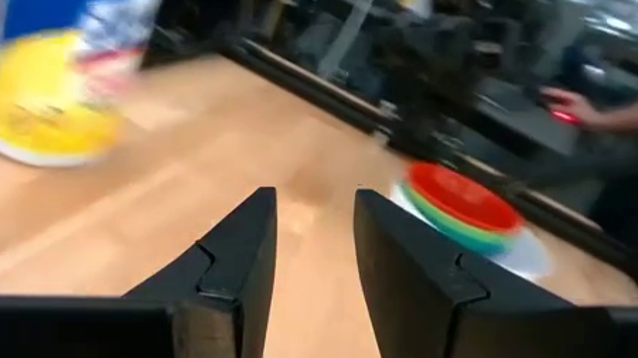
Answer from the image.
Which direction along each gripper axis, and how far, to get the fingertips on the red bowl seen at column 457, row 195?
Using the gripper's own axes, the move from the fingertips to the red bowl seen at column 457, row 195 is 6.6 in right, 6.1 in down and 11.5 in forward.

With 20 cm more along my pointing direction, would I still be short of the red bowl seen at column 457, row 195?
Yes.

